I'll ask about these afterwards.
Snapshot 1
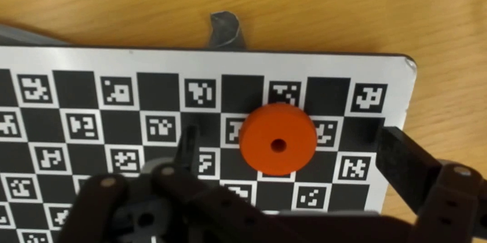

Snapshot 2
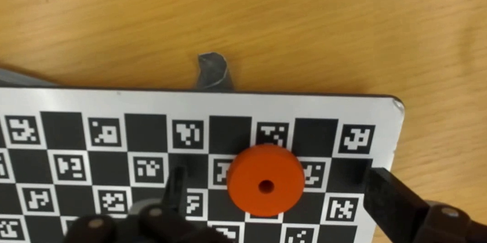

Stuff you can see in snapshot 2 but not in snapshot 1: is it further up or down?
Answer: up
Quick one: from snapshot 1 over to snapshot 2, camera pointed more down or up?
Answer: up
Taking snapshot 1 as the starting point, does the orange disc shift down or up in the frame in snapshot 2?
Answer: down
